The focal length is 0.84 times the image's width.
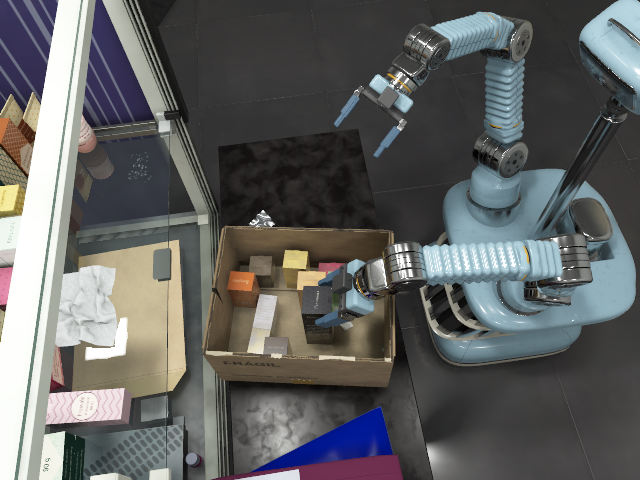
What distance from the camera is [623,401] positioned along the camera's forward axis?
181.4 centimetres

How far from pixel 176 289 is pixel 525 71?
2026mm

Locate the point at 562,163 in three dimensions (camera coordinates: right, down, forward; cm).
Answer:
(102.8, -32.4, 230.4)

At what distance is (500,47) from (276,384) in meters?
0.914

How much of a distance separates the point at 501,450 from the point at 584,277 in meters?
1.001

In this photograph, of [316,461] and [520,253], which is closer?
[520,253]

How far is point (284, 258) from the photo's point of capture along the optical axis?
48.12 inches

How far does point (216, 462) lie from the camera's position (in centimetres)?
119.7

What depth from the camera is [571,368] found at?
6.153 feet

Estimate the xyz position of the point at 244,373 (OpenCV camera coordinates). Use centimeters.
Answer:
(-16.0, 28.2, 114.9)

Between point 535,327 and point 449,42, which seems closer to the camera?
point 449,42

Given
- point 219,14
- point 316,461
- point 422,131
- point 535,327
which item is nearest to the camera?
point 316,461

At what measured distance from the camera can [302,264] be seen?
1213mm

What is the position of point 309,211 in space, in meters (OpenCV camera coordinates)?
(-0.027, -0.074, 1.418)

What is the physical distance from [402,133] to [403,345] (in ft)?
4.593

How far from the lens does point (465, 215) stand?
5.394 feet

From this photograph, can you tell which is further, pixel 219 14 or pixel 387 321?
pixel 219 14

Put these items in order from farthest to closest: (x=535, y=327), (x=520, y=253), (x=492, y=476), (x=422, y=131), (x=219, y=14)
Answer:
(x=219, y=14) > (x=422, y=131) > (x=492, y=476) > (x=535, y=327) > (x=520, y=253)

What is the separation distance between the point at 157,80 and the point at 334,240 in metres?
0.494

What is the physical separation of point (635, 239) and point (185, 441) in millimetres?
1828

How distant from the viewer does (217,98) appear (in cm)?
257.3

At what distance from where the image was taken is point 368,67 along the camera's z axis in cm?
263.3

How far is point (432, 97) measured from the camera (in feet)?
8.266
